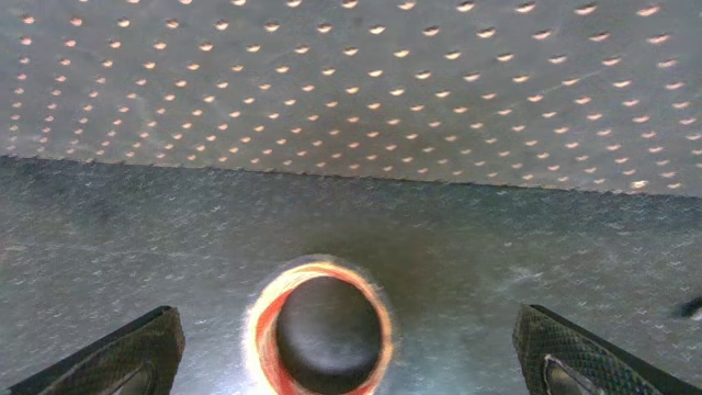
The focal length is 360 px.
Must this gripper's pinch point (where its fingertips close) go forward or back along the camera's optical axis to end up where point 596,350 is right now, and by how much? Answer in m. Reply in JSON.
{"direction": "back", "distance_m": 0.027}

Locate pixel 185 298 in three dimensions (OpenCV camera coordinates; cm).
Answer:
(-11.9, 7.2, 26.2)

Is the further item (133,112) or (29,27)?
(133,112)

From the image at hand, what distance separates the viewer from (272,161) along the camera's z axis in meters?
0.280

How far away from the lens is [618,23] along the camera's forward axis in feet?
0.519

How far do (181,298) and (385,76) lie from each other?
0.691 ft

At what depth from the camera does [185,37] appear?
187 mm

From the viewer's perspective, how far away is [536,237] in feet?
0.866

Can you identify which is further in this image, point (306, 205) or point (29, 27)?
point (306, 205)

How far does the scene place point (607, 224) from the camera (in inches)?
10.43

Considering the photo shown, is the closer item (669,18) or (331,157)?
(669,18)

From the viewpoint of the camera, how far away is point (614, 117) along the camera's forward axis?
20.6 centimetres

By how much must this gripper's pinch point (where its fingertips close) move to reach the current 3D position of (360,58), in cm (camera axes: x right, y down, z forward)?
(0.6, -10.5, 8.8)

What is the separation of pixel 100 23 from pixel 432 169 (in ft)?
0.720

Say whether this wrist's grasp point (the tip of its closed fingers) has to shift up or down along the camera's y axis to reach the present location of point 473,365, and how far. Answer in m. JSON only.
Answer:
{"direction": "down", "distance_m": 0.079}

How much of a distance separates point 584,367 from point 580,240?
226 mm

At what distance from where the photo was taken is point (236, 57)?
195 millimetres

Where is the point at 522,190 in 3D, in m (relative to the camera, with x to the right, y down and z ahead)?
(0.135, -0.008, 0.277)

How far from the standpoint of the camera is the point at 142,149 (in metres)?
0.282

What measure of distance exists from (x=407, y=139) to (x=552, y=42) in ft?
0.325

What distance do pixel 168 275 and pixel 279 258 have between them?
85 mm

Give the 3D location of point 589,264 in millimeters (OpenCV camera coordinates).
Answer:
(173, 46, 255)

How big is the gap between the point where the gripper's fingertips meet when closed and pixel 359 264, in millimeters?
166

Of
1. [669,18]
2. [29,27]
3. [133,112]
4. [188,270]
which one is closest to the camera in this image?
[669,18]

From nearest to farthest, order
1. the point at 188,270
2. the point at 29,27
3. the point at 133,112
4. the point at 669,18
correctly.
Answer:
the point at 669,18 < the point at 29,27 < the point at 133,112 < the point at 188,270

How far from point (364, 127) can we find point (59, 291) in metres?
0.258

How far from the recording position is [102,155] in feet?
0.965
